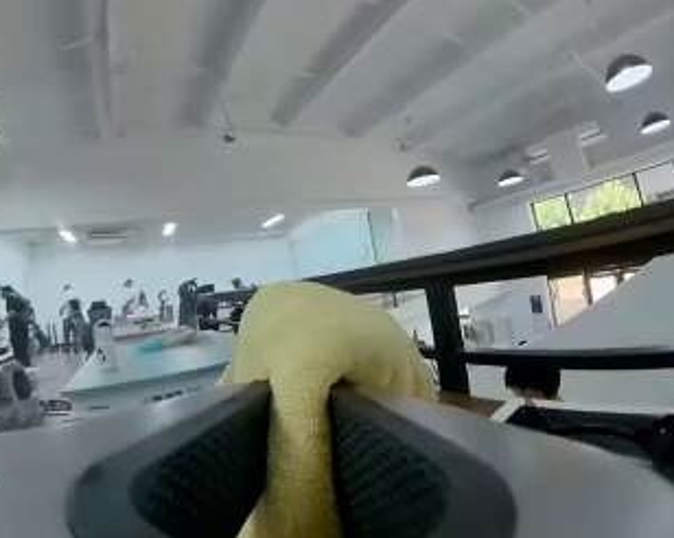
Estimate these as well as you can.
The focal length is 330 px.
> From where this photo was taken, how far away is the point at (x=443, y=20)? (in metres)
Its depth is about 3.179 m.
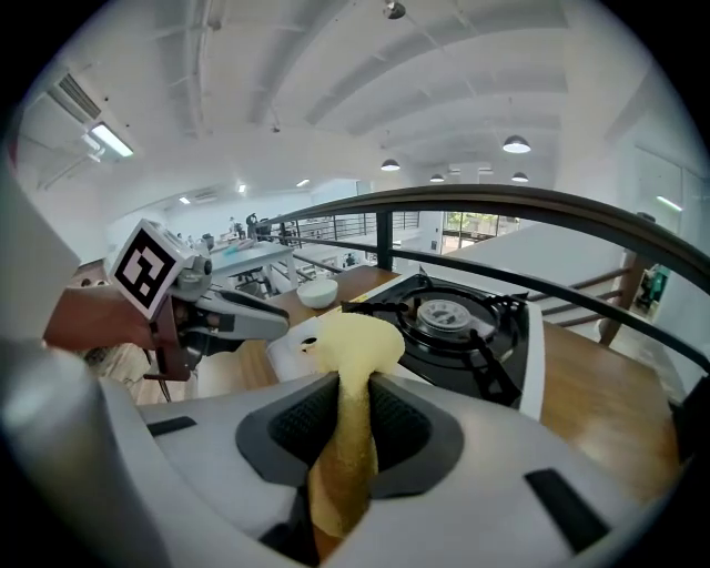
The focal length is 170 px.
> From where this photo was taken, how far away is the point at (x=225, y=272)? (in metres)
Its depth is about 0.924 m.
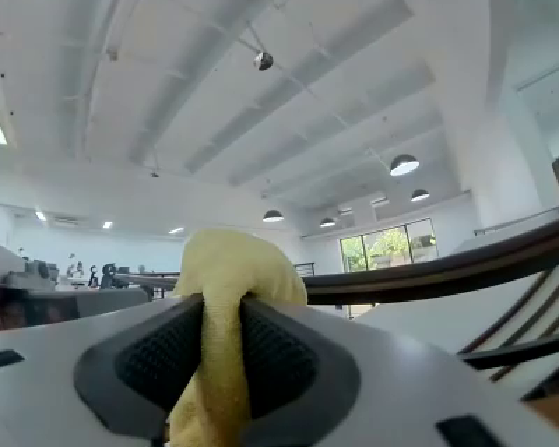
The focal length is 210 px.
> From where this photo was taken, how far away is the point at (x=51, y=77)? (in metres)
Its depth is about 1.271 m.
